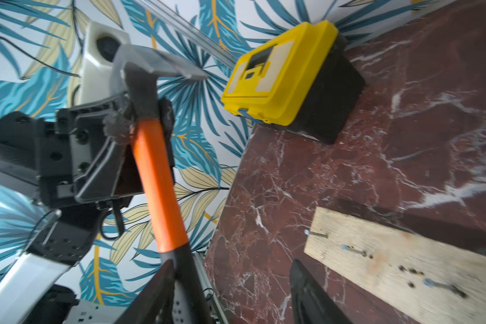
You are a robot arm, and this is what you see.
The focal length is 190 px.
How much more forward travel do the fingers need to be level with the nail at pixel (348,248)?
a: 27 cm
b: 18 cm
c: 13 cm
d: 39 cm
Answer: c
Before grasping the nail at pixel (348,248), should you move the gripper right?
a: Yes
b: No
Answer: a
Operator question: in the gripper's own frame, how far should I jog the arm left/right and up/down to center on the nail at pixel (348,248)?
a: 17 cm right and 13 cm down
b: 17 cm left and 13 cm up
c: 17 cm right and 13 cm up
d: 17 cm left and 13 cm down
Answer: a
